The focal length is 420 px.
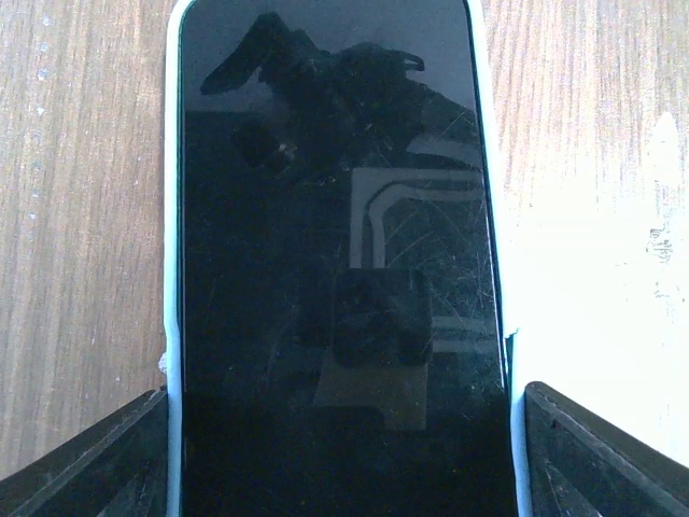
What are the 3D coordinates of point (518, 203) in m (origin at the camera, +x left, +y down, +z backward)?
(-0.043, -0.015, -0.103)

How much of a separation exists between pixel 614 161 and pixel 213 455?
11.5cm

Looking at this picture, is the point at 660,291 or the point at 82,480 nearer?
the point at 82,480

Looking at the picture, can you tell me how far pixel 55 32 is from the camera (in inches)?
4.56

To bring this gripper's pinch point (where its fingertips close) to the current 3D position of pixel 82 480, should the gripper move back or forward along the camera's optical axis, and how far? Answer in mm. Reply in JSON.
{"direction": "back", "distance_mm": 29}

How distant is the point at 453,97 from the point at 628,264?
58mm

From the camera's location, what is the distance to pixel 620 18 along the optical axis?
0.107m

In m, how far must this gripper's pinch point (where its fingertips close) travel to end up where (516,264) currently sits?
0.053

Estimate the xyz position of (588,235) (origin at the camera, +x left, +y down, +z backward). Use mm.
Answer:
(-59, -7, -101)

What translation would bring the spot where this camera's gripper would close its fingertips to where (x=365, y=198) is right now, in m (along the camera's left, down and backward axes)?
(-0.004, -0.049, 0.000)

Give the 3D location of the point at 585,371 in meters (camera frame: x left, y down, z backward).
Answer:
(-0.056, 0.025, -0.097)

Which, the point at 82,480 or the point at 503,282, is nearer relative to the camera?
the point at 82,480

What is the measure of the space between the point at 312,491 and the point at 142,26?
125 millimetres

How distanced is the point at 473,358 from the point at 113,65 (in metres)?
0.119

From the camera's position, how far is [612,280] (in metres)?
0.099

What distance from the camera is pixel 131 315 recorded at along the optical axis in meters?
0.105

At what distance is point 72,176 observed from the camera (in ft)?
0.362

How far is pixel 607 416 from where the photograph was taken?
96mm

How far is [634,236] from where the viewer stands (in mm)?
100

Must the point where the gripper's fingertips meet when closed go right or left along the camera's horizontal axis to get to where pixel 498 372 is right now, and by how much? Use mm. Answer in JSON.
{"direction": "right", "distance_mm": 33}

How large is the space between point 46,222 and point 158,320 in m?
0.040

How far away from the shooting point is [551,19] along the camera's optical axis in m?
0.108

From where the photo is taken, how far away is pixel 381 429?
0.289 feet

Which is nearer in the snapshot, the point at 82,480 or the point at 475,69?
the point at 82,480

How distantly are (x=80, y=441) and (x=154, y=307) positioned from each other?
3.9 centimetres
